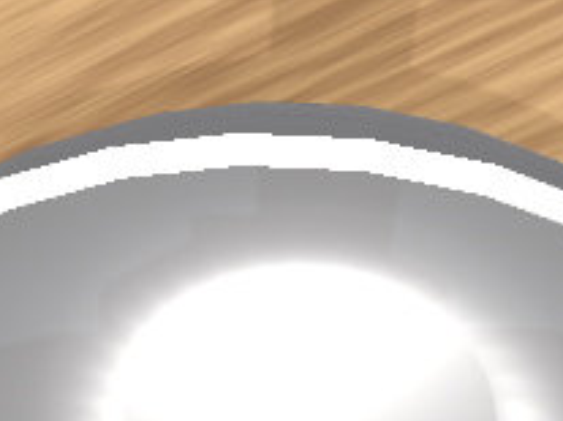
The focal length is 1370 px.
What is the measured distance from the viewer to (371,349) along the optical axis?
17.0 cm

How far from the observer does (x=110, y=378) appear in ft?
0.58

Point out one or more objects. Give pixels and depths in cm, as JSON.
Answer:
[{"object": "bowl", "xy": [417, 321], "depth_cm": 16.8}]

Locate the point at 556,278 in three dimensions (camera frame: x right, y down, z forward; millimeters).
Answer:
(32, 8, 158)

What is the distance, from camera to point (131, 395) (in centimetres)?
17.7

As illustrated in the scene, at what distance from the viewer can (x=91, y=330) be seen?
17.2 cm

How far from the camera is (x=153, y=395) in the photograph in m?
0.18

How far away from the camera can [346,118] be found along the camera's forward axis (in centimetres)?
12.0

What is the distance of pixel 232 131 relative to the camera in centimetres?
11.5

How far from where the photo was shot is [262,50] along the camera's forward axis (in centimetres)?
15.5

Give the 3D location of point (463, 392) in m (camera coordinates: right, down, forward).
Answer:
(0.023, 0.023, 0.173)
